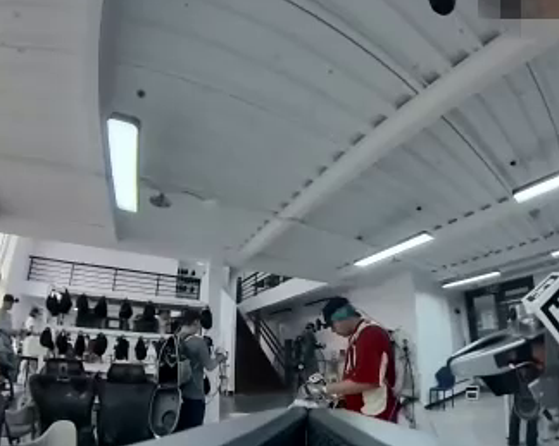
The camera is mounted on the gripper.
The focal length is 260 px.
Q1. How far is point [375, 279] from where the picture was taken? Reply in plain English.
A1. The distance between the lens and point [375, 279] is 5.419 m.

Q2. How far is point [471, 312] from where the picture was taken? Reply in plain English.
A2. The distance between the lens and point [471, 312] is 4.930 m.

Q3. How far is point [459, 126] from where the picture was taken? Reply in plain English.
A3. The distance between the lens and point [459, 126] is 1.877 m.

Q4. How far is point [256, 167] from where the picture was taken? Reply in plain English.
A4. The distance between the lens and point [256, 167] is 2.511 m.

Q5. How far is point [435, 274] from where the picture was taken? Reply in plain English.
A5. The distance between the lens and point [435, 274] is 5.133 m.

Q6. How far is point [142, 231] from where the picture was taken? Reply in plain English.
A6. The distance between the lens and point [142, 231] is 3.595 m.

